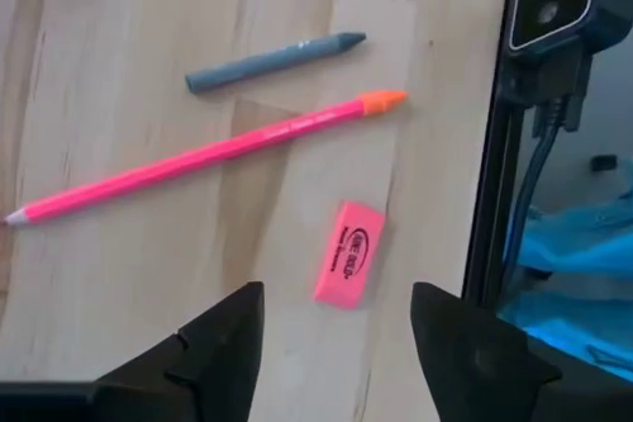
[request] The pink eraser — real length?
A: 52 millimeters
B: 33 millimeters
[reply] A
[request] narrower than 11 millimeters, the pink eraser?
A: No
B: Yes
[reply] A
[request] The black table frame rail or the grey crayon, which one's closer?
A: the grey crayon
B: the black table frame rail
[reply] A
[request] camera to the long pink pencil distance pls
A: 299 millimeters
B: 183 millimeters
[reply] B
